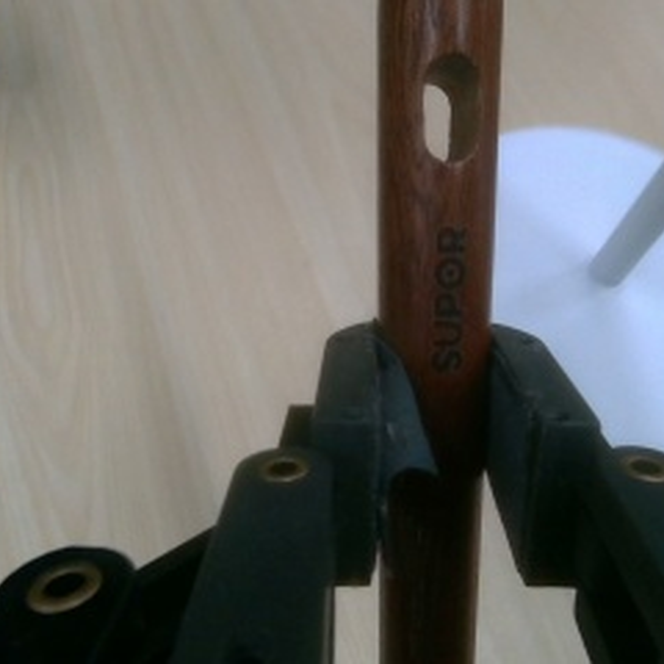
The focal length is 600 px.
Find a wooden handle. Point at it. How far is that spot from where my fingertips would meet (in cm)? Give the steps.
Where the fingertips would meet: at (420, 366), depth ≈ 11.2 cm
Wooden handle: at (441, 34), depth ≈ 8.1 cm
Ahead = object depth - fingertip depth = 8.1 - 11.2 = -3.1 cm
Right of the fingertips ≈ 0.0 cm
Down from the fingertips ≈ -4.7 cm
Distance = sqrt(ahead^2 + right^2 + down^2) = sqrt((-3.1)^2 + 0.0^2 + (-4.7)^2) = 5.6 cm
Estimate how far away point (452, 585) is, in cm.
9.7
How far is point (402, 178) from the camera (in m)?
0.086
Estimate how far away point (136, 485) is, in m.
0.255
